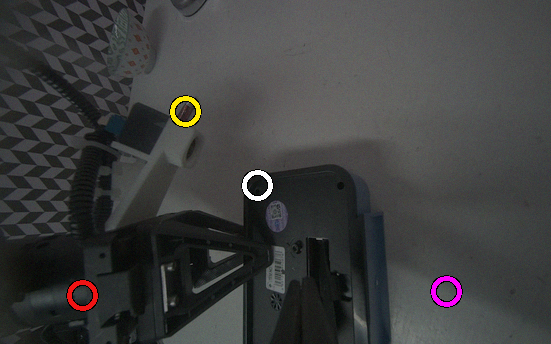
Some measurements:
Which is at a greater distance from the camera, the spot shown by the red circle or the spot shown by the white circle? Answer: the spot shown by the white circle
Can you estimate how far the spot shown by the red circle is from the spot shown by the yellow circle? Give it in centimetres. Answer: 24.5 cm
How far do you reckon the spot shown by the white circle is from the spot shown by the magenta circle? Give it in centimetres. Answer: 14.4 cm
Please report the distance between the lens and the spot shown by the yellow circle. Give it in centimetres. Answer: 29.4 cm
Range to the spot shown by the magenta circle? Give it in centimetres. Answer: 11.7 cm
